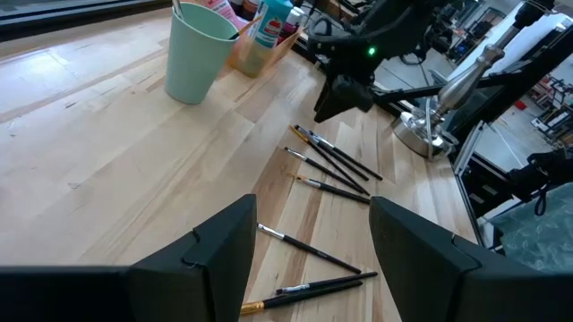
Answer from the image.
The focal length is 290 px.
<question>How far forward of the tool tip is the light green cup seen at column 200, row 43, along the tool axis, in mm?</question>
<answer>roughly 257 mm</answer>
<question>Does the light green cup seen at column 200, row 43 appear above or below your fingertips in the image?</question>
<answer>above</answer>
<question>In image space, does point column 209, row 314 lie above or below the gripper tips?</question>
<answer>below</answer>
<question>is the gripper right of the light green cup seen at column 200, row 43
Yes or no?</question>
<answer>yes</answer>
